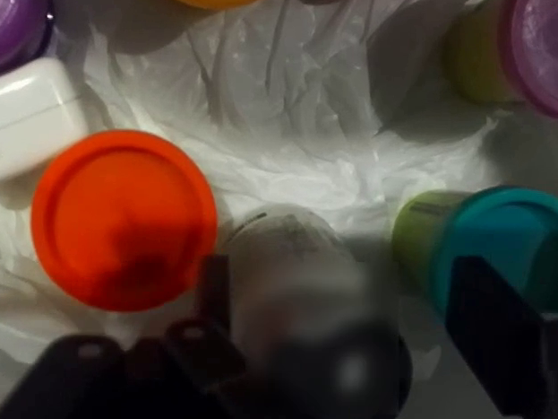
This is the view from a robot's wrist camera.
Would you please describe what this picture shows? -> Several small tubs with colourful lids and a glossy white object sit on a crinkled plastic sheet, with dark, blurry gripper parts at the bottom of the view.
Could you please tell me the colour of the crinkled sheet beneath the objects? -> White
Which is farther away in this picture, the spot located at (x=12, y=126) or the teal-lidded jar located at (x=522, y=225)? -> The teal-lidded jar
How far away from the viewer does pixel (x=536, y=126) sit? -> 25.3 cm
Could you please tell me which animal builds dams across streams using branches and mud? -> Beavers build dams across streams using branches and mud.
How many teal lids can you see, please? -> Just one
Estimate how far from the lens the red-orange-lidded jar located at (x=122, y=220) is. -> 18.2 cm
